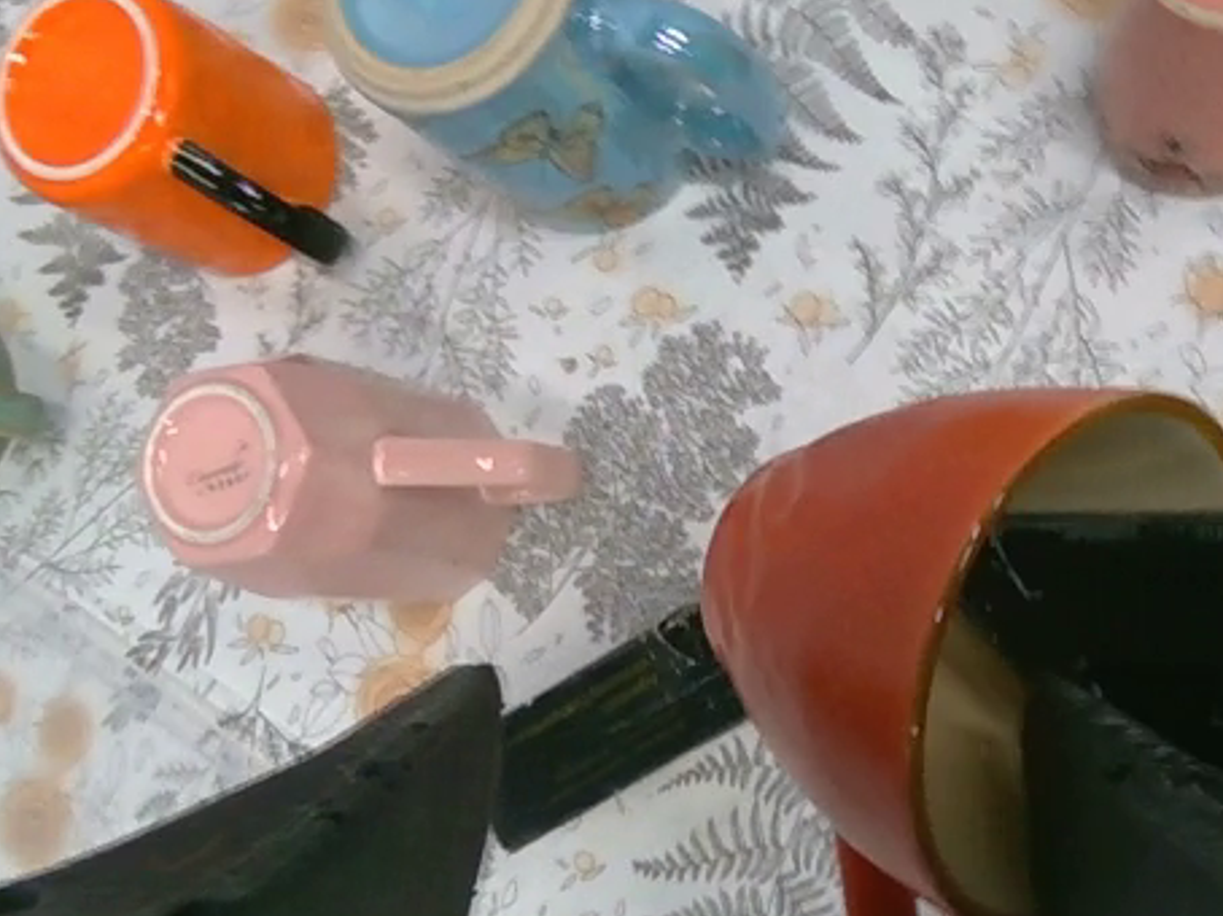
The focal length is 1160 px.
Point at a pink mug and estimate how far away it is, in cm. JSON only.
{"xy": [332, 483], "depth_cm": 33.8}
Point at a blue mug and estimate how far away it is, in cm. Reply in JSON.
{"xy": [561, 79], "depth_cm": 33.2}
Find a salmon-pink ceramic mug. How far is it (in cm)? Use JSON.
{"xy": [879, 688], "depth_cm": 13.0}
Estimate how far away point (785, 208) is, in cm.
41.2
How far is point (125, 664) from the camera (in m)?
0.475
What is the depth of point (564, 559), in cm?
42.5
